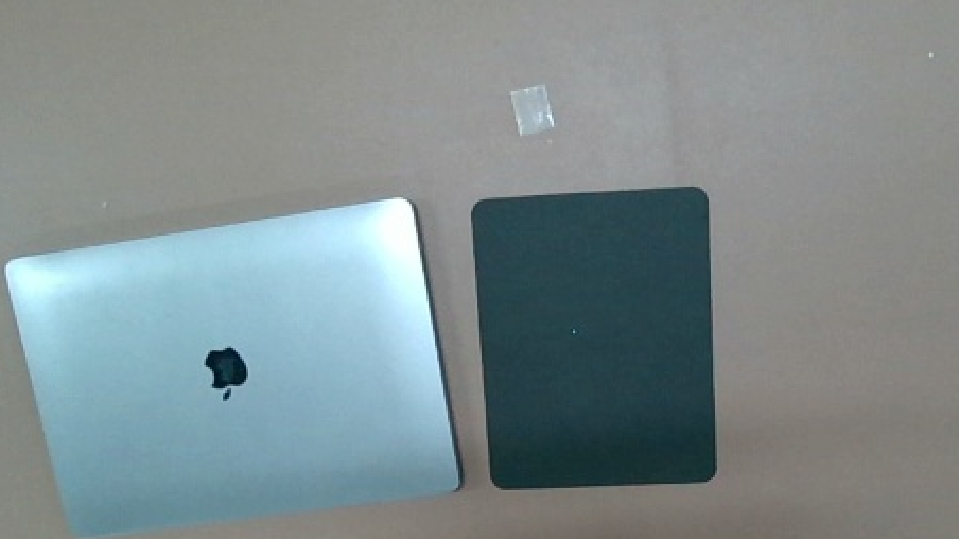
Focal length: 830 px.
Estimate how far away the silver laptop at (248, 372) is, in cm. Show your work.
Actual size: about 30.7 cm
Edges: (38, 406), (436, 342)
Apparent size = sqrt((436 - 38)^2 + (406 - 342)^2) = 403 px
Depth = focal length * actual size / apparent size = 830 * 30.7 / 403 = 63.2 cm
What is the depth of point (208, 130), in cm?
57.3
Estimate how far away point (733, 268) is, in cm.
56.7
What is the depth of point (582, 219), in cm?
56.7
